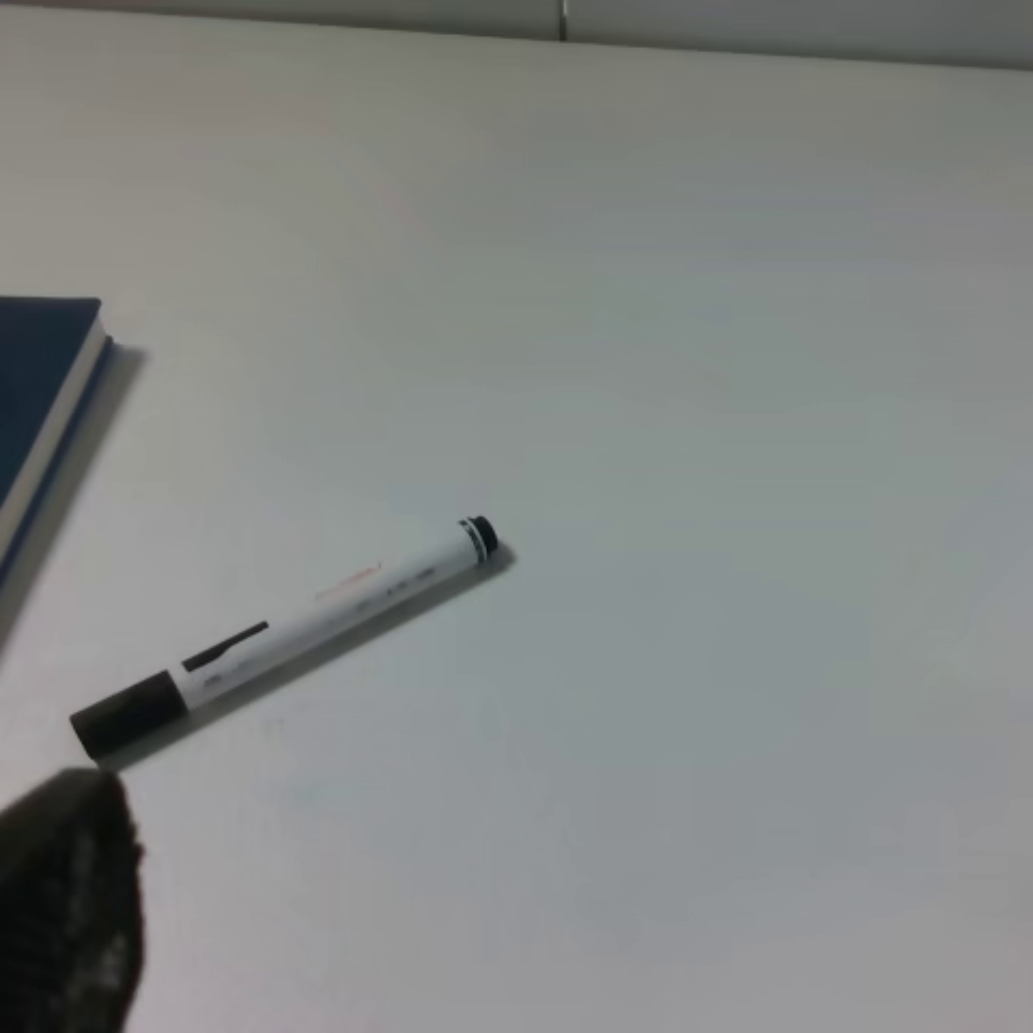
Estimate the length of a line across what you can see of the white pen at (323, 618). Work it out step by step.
True size ≈ 14.3 cm
Opposite edges: (80, 740), (494, 533)
Size in the image = √((494 − 80)² + (740 − 533)²) = 463 px
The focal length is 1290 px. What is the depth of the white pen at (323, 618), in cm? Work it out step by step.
Distance from the camera = focal length × true size ÷ size in the image = 1290 × 14.3 ÷ 463 = 39.8 cm
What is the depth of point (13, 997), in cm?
9.5
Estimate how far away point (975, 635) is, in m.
0.423
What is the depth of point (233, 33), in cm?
66.9
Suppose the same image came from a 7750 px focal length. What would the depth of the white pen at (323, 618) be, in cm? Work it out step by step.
Distance from the camera = focal length × true size ÷ size in the image = 7750 × 14.3 ÷ 463 = 239.4 cm
